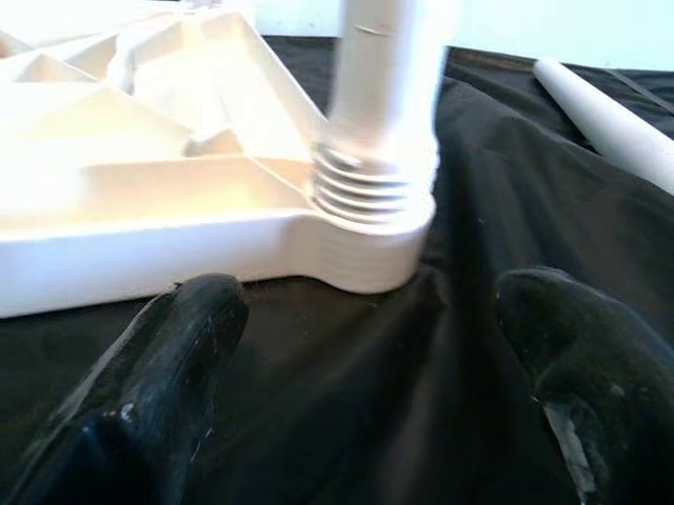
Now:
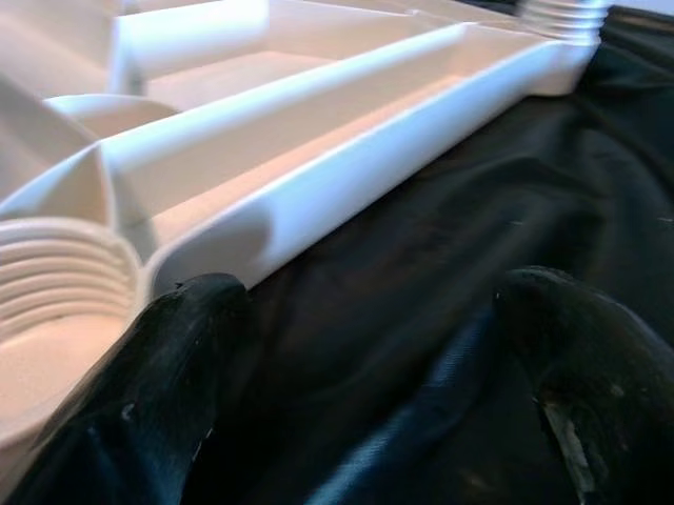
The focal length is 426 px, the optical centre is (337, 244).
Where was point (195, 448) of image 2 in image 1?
on the gripper
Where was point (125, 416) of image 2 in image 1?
on the gripper
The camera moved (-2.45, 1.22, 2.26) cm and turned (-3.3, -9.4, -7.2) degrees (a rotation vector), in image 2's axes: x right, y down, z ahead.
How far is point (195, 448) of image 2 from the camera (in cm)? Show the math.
Same point in image 1: it moves with the camera, so can't triangulate
Estimated depth ≈ 7.3 cm
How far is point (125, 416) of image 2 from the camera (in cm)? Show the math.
Same point in image 1: it moves with the camera, so can't triangulate
Estimated depth ≈ 5.6 cm
